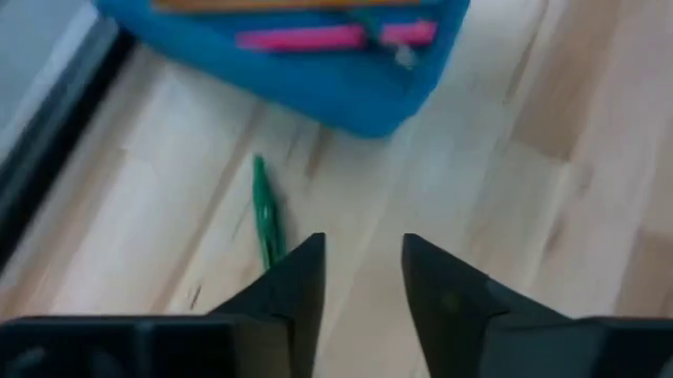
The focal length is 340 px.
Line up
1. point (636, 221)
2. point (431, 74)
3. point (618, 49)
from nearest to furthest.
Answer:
1. point (431, 74)
2. point (636, 221)
3. point (618, 49)

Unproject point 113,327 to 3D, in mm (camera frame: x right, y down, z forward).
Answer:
(-22, 13, 33)

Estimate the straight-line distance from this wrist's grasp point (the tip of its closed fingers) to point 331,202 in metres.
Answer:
0.09

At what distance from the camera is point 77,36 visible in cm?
20.7

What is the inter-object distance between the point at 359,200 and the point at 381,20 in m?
0.12

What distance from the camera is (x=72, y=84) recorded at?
205 millimetres

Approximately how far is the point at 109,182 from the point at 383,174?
0.17m

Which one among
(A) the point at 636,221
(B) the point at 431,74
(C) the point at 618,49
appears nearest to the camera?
(B) the point at 431,74

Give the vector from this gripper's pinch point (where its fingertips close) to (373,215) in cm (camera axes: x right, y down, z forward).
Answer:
(1.0, -0.5, 9.0)

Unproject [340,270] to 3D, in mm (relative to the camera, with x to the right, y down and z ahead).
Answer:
(1, 44, 193)

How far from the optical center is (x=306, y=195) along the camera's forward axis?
202mm

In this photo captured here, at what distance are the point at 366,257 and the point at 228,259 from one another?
0.08 meters

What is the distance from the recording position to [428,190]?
20.1cm

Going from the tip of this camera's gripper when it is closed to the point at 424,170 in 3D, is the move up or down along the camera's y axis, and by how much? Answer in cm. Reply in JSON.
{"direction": "up", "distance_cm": 3.2}

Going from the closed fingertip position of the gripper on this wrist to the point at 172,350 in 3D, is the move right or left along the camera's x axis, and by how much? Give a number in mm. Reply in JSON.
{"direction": "left", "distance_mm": 27}

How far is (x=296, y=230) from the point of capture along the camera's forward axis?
19.8 centimetres

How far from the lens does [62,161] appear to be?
0.683ft

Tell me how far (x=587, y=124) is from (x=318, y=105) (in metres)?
0.17

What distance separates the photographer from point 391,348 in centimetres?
18.5

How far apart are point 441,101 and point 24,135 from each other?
0.815ft

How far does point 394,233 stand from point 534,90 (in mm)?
127

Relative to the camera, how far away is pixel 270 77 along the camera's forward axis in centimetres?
16.2

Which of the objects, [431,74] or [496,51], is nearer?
[431,74]

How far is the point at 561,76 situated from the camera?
0.701 ft

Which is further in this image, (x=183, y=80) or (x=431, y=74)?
(x=183, y=80)

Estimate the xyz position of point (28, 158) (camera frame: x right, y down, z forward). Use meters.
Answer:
(-0.181, -0.020, 0.197)
